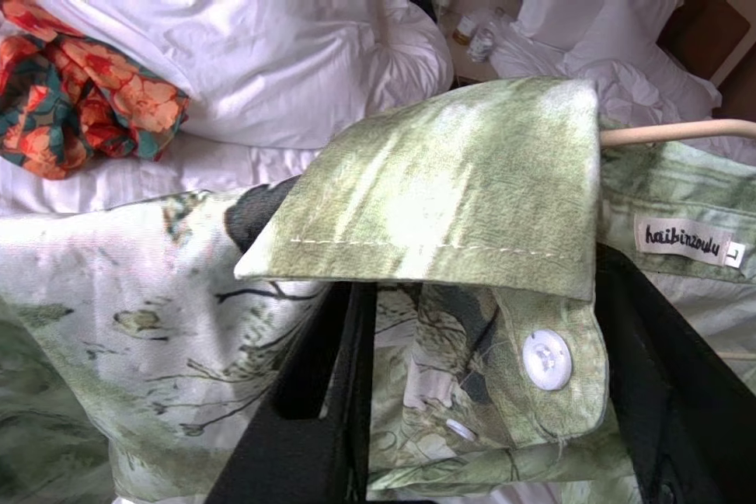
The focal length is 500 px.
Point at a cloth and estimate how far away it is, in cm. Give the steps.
Position in the image: (80, 106)
Opposite edges: (17, 164), (91, 39)
Apparent size = sqrt((91 - 17)**2 + (164 - 39)**2) = 145 px
Physical size ~ 22.0 cm
Depth = focal length * physical size / apparent size = 500 * 22.0 / 145 = 75.9 cm
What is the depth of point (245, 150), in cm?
93.0
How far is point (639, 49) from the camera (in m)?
1.960
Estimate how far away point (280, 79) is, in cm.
88.1
